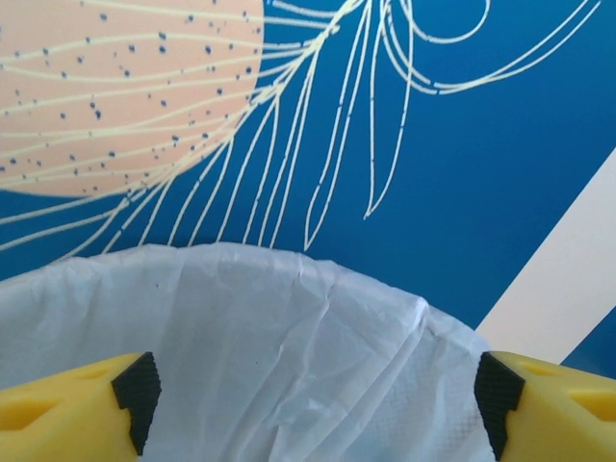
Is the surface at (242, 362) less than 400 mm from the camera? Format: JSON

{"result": true}

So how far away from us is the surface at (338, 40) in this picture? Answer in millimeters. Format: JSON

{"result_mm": 165}

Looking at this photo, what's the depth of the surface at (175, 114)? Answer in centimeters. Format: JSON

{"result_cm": 16.6}

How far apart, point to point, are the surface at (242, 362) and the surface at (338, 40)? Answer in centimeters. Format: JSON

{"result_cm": 15.8}

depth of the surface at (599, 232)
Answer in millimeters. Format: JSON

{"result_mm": 264}

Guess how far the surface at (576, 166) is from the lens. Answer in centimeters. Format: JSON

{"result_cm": 22.9}

